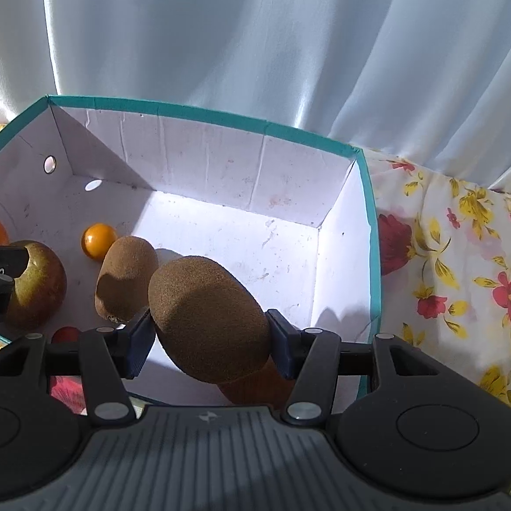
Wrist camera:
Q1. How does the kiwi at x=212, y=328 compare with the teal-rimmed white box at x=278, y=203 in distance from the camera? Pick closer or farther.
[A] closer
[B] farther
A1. A

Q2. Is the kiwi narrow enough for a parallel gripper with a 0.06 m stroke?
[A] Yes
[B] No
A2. A

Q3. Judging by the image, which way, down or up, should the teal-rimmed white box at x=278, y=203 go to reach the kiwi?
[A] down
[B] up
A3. A

